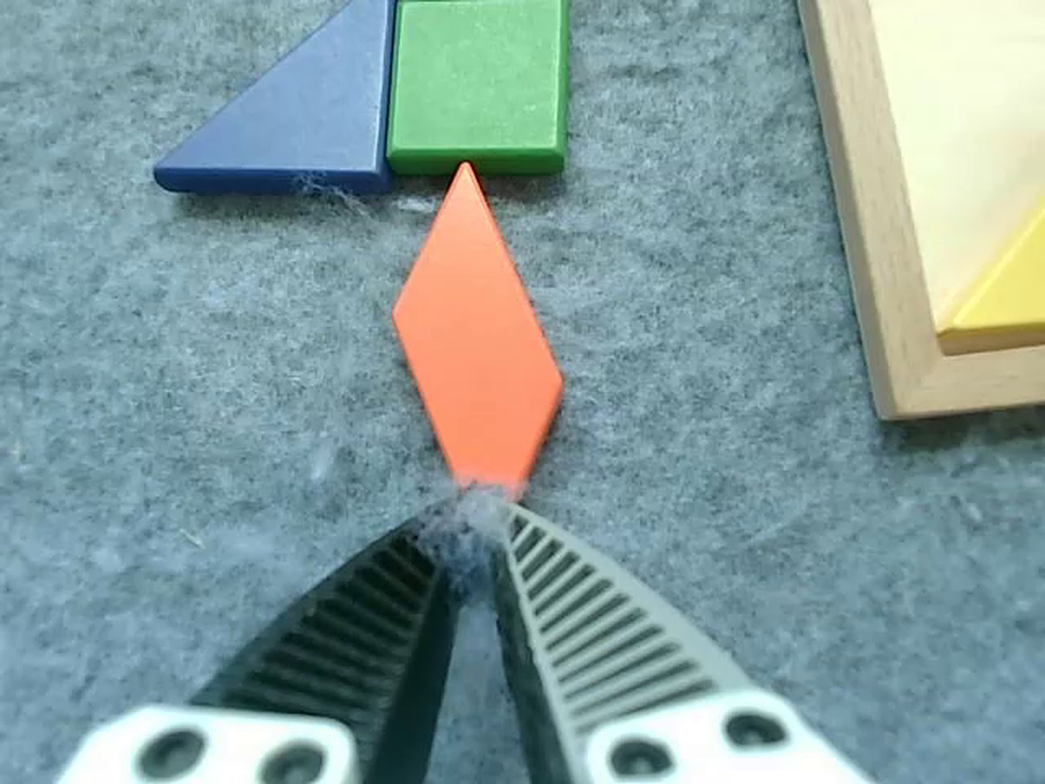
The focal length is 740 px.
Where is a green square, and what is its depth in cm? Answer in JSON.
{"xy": [480, 80], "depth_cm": 14.2}
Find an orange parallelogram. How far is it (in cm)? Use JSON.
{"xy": [477, 351], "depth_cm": 13.3}
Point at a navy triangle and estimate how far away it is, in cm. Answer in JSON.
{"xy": [304, 123], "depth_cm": 14.4}
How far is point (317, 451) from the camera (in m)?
0.141
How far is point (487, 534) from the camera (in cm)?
11.8
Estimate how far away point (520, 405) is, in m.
0.130
